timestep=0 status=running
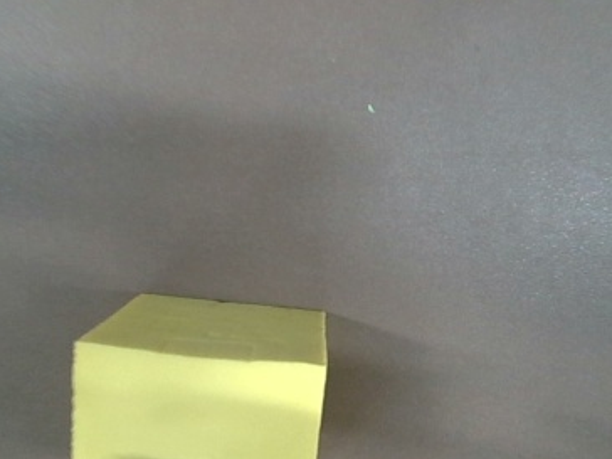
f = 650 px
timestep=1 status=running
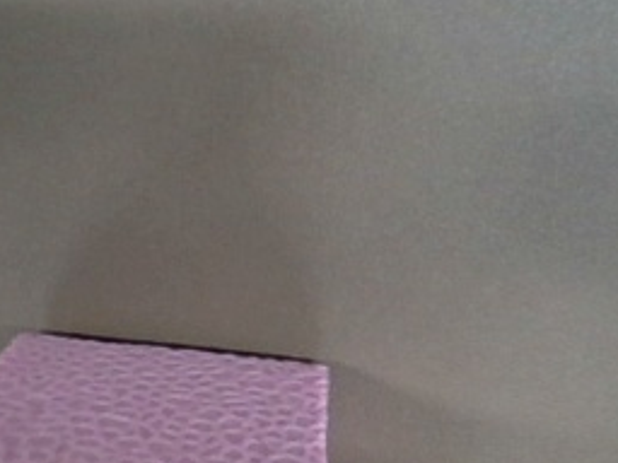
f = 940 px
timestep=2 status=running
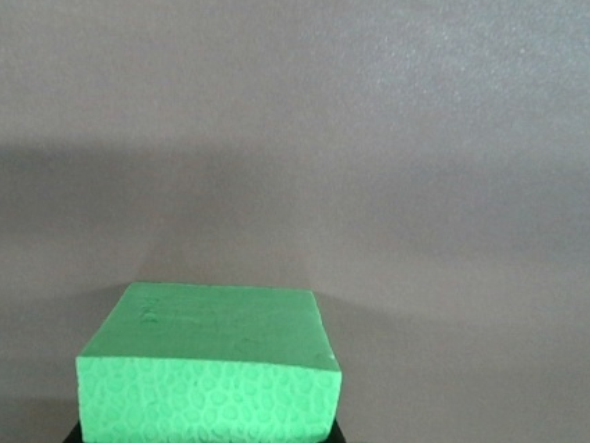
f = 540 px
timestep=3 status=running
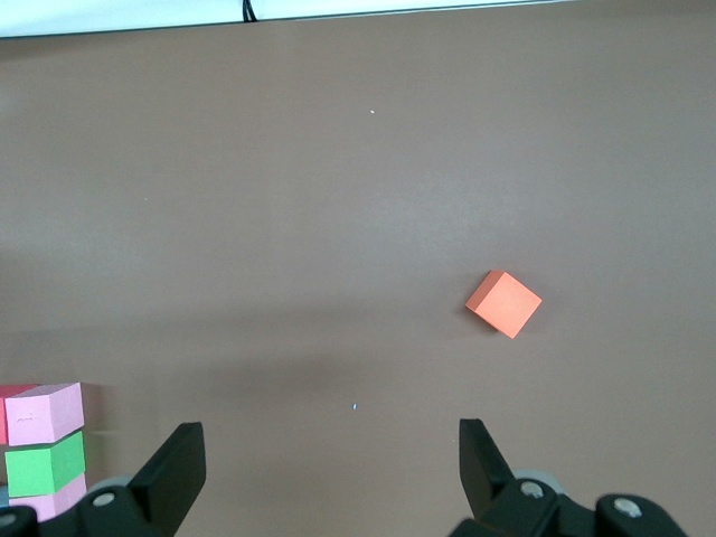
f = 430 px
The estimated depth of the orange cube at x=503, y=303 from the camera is fifty-three centimetres.
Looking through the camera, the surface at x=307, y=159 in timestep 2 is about seventeen centimetres away.
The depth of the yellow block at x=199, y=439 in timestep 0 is sixteen centimetres.
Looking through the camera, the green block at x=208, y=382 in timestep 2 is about twelve centimetres away.
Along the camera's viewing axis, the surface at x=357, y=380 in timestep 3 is sixty centimetres out.
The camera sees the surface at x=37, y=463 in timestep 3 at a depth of fifty-five centimetres.
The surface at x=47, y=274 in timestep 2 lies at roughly seventeen centimetres from the camera.
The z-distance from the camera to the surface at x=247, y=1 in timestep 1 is sixteen centimetres.
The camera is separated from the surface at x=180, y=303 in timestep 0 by twenty-one centimetres.
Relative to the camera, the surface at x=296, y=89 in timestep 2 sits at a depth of seventeen centimetres.
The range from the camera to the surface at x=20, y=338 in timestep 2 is seventeen centimetres.
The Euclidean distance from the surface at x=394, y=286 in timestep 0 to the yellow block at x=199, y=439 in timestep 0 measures eight centimetres.
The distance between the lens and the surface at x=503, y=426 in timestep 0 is twenty-two centimetres.
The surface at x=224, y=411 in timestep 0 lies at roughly sixteen centimetres from the camera.
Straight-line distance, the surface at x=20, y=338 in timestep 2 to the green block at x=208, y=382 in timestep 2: nine centimetres.
